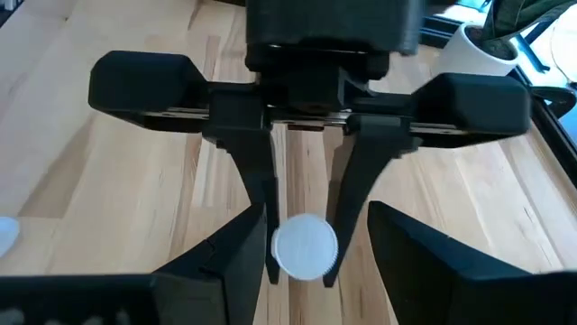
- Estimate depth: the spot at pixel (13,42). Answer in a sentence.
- The distance between the lens and the spot at pixel (13,42) is 305 mm.
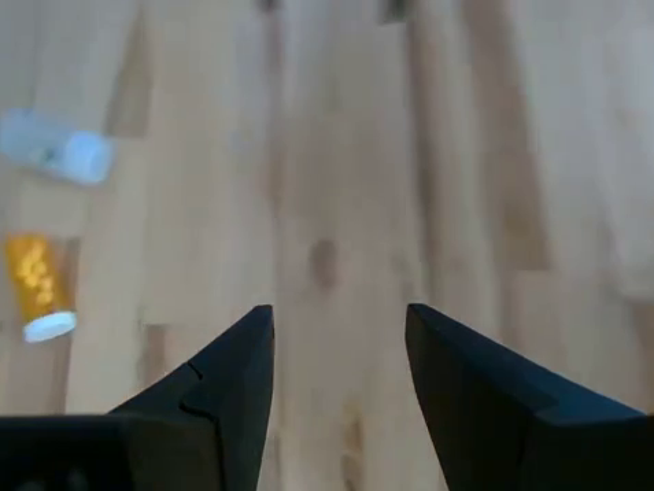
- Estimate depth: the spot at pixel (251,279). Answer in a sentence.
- The distance between the lens and the spot at pixel (251,279) is 277 mm.
